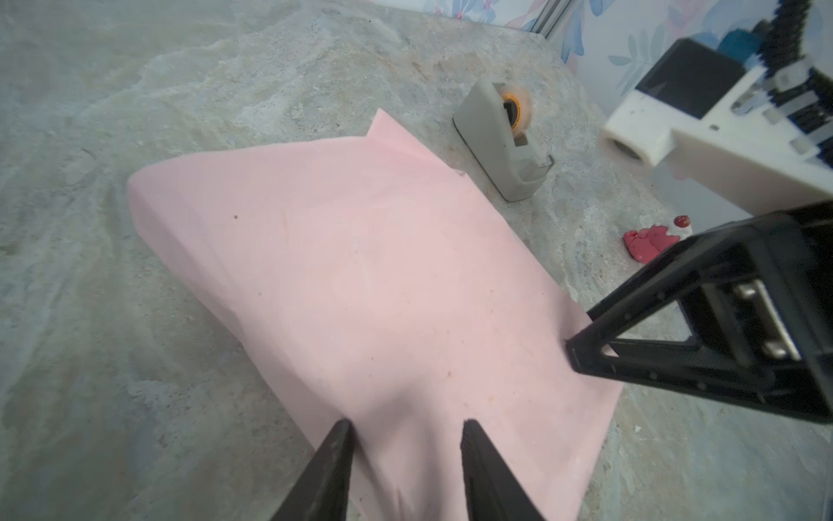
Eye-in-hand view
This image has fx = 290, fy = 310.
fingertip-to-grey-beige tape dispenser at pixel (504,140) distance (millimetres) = 270
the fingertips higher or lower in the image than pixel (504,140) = lower
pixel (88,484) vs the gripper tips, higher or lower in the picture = lower
